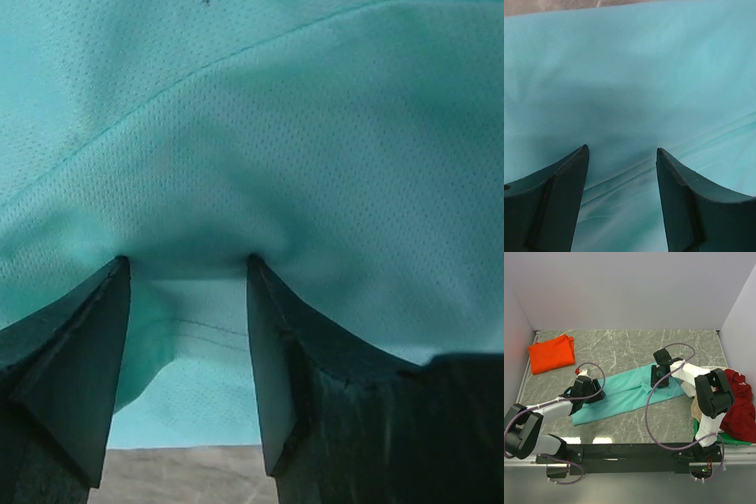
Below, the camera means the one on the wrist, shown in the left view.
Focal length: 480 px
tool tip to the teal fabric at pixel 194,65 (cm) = 6.1
